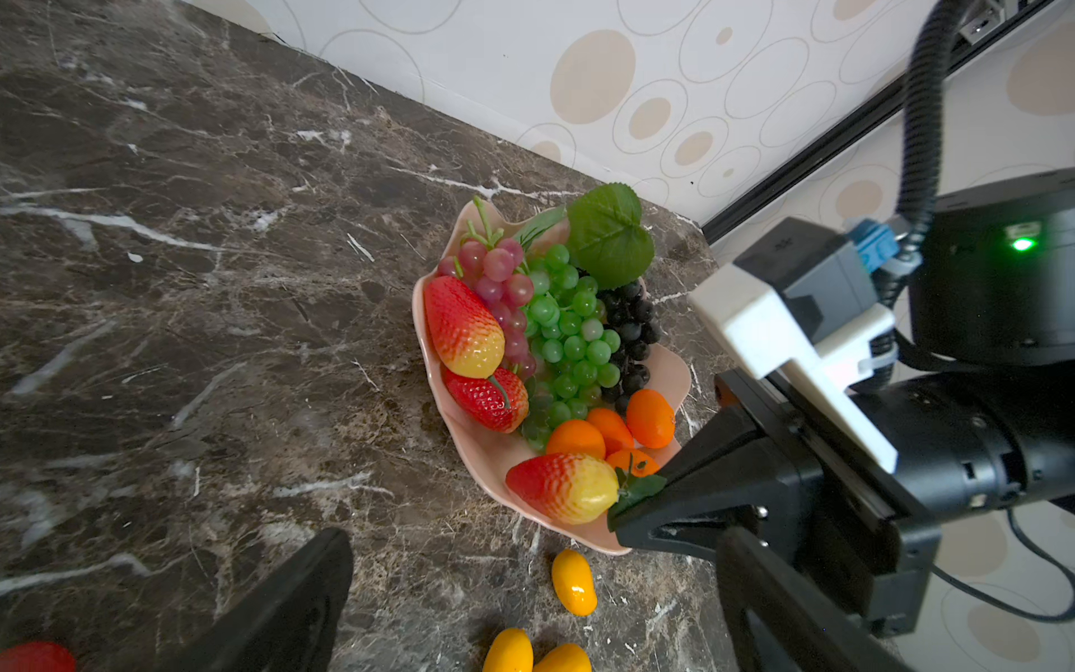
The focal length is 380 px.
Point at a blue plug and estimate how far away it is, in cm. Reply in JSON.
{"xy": [872, 244], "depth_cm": 12.6}
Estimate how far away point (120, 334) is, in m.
0.186
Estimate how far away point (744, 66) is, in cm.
48.3
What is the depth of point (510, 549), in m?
0.253
